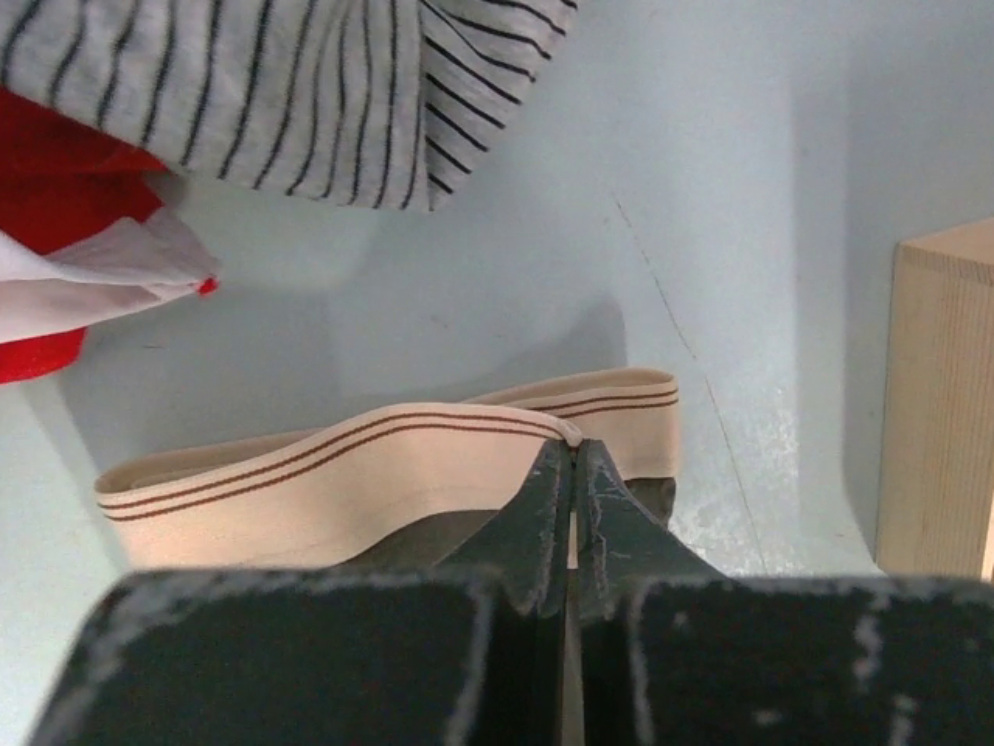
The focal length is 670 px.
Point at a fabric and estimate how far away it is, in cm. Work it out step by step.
Position in the image: (280, 501)
Endpoints: (118, 535), (677, 420)
Apparent size = √((677 - 118)² + (535 - 420)²) = 571 px
Actual size ≈ 16.0 cm
Depth = focal length · actual size / apparent size = 670 · 16.0 / 571 = 18.8 cm
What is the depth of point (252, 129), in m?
0.111
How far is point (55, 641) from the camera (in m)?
0.185
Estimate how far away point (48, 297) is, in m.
0.133
